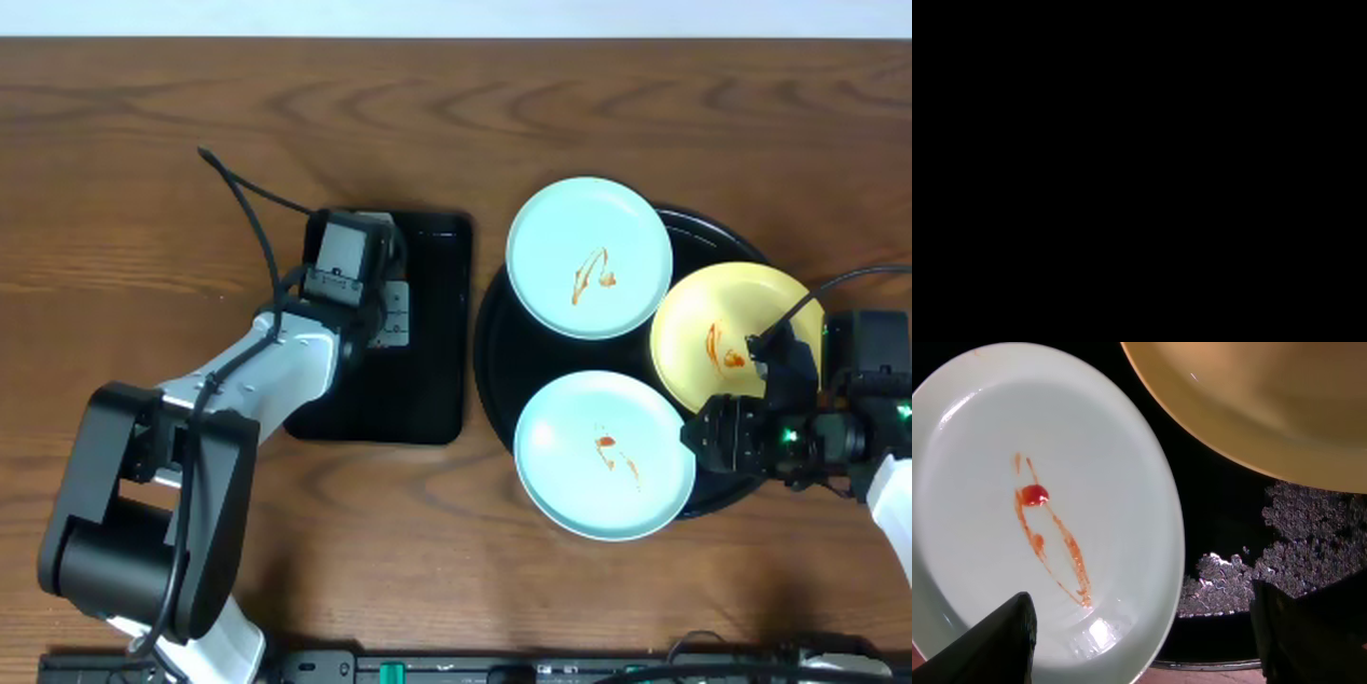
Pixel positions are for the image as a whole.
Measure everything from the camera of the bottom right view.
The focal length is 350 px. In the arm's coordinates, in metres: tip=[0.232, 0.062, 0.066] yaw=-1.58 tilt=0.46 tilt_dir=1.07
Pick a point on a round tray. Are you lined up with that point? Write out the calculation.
Round tray: at (1214, 516)
Spot straight below the gripper: (1186, 551)
Error right in the picture ≈ 0.005 m
Error up in the picture ≈ 0.008 m
Picture right, in the arm's axes = (cos(yaw), sin(yaw)) = (cos(-1.58), sin(-1.58)) = (-0.009, -1.000)
Picture up, in the arm's axes = (-sin(yaw), cos(yaw)) = (1.000, -0.009)
Move = error right × picture right + error up × picture up = 0.005 × (-0.009, -1.000) + 0.008 × (1.000, -0.009) = (0.008, -0.005) m
New position = tip + move = (0.232, 0.062) + (0.008, -0.005) = (0.240, 0.057) m
Distance to move = √(0.008² + (-0.005)²) = 0.009 m
Lined up (within 0.02 m)? 0.009 < 0.02, so yes
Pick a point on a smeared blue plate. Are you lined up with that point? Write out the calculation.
Smeared blue plate: at (1010, 490)
Spot straight below the gripper: (1186, 551)
Error right in the picture ≈ -0.101 m
Error up in the picture ≈ 0.013 m
Picture right, in the arm's axes = (cos(yaw), sin(yaw)) = (cos(-1.58), sin(-1.58)) = (-0.009, -1.000)
Picture up, in the arm's axes = (-sin(yaw), cos(yaw)) = (1.000, -0.009)
Move = error right × picture right + error up × picture up = -0.101 × (-0.009, -1.000) + 0.013 × (1.000, -0.009) = (0.014, 0.101) m
New position = tip + move = (0.232, 0.062) + (0.014, 0.101) = (0.246, 0.163) m
Distance to move = √(0.014² + 0.101²) = 0.102 m
Lined up (within 0.02 m)? 0.102 ≥ 0.02, so no
